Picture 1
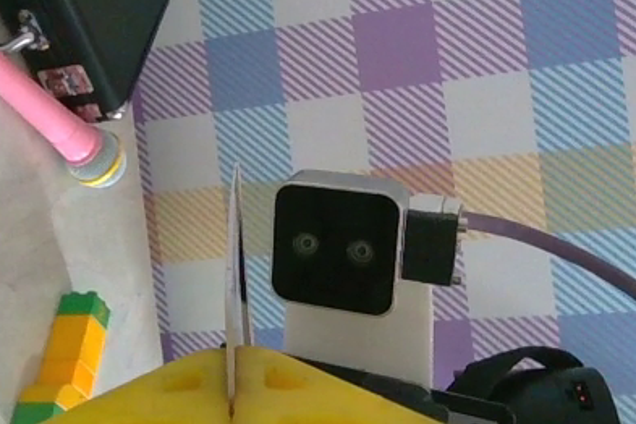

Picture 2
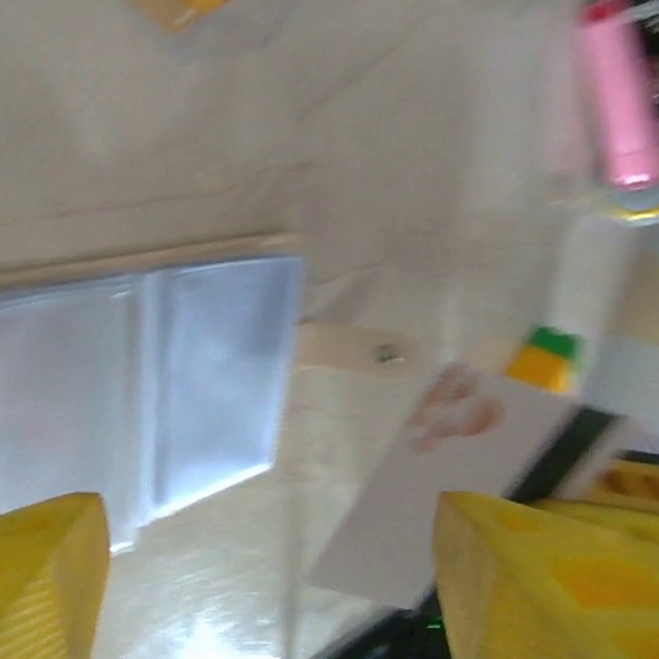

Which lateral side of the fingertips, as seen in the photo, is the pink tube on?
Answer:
right
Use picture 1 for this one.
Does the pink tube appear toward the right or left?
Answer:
left
